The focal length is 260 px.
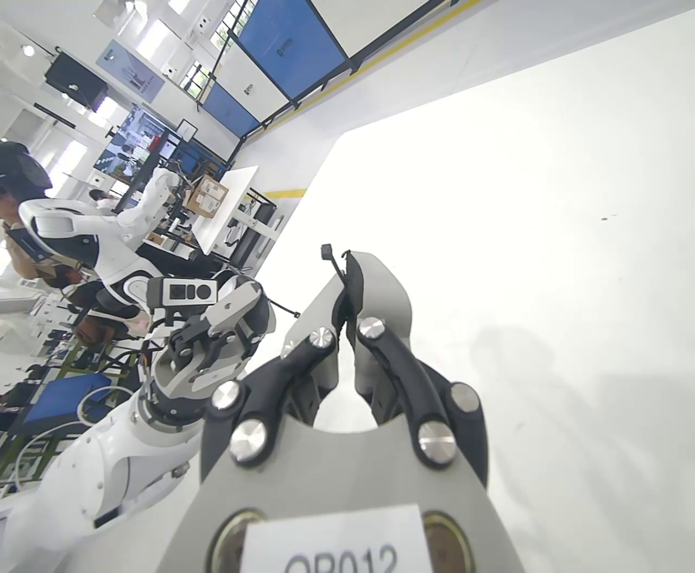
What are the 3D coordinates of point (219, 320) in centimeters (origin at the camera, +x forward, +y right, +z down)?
(20.6, -11.2, 4.1)

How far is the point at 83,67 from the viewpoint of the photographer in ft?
10.58

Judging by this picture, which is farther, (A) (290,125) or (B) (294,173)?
(A) (290,125)

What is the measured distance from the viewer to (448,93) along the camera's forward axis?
4.760 ft

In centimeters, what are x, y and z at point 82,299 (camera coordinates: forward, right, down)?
(200.8, -226.4, 22.3)

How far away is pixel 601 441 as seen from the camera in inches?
6.11

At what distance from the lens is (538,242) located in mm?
228

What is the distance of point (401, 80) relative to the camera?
6.101 feet

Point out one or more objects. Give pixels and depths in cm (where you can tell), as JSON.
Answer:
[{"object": "tie", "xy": [331, 259]}, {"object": "white paper label", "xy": [336, 535], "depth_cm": 4.4}]

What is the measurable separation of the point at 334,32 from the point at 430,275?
10.395 feet

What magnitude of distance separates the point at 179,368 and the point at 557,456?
0.30m

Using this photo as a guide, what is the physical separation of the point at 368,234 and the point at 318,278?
0.378 ft

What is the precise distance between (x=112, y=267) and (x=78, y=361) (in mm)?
2033

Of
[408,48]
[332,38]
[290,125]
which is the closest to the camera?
[408,48]

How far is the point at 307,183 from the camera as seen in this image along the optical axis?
2.26m

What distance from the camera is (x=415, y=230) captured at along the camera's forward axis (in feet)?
1.09

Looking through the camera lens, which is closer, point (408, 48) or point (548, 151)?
point (548, 151)

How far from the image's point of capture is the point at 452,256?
28.0 centimetres
